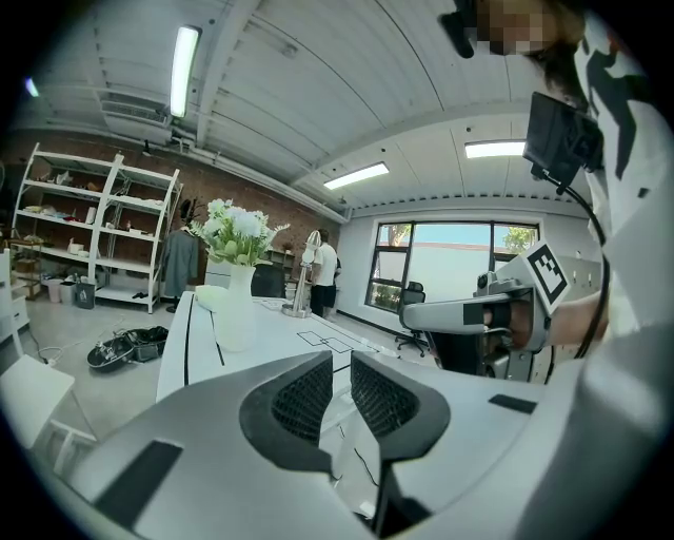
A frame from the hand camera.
distance from the surface at (244, 233) to the surface at (336, 246) is roughly 4.26m
distance from the surface at (360, 324) to the surface at (254, 151) is roughly 4.17m
distance from the surface at (308, 220) to the surface at (356, 293) is roughly 2.18m
The surface at (360, 324) sits 3.59m from the camera.
